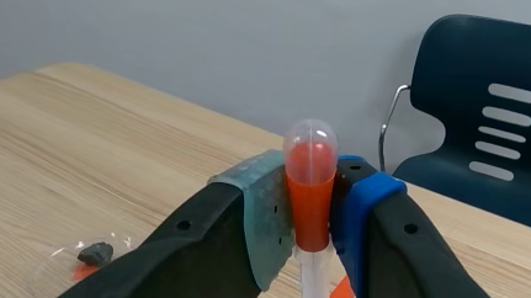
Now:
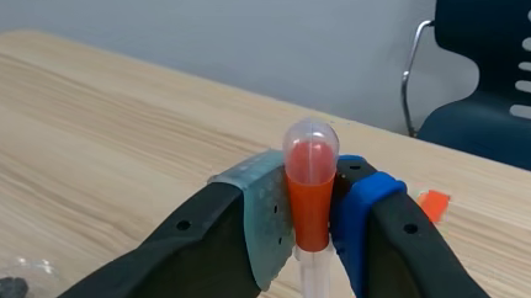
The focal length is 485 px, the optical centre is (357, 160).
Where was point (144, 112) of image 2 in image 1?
[185, 138]
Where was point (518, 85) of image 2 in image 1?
[477, 145]
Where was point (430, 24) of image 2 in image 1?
[407, 88]
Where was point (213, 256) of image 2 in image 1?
on the gripper
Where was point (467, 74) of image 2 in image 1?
[435, 132]
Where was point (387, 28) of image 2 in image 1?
[371, 88]
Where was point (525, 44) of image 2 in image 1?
[484, 112]
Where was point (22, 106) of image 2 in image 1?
[86, 125]
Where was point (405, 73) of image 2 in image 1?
[384, 126]
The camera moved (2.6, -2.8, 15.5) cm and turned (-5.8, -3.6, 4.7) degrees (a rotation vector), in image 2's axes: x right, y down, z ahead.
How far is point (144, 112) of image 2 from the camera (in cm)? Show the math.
Match in image 1: (185, 138)
Lens distortion: small
With the camera's turn undone = (185, 138) rotated by (5.8, 3.6, -4.7) degrees = (214, 102)
Disparity in x = 214 − 144 = 70 px
Pixels from centre = 214 − 357 = -143 px
Depth = (focal length × move right − pixels from centre × move ahead) ÷ disparity = (485 × 2.6 − (-143) × 15.5) ÷ 70 = (1261 − (-2216.5)) ÷ 70 = 3477.5 ÷ 70 = 49.7 cm
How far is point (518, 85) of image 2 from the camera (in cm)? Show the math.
Match in image 1: (477, 145)
Lens distortion: small
With the camera's turn undone = (477, 145) rotated by (5.8, 3.6, -4.7) degrees = (507, 83)
Disparity in x = 507 − 518 = -11 px
Pixels from centre = 507 − 357 = 150 px
Depth = (focal length × move right − pixels from centre × move ahead) ÷ disparity = (485 × 2.6 − 150 × 15.5) ÷ (-11) = (1261 − 2325) ÷ (-11) = -1064 ÷ (-11) = 96.7 cm
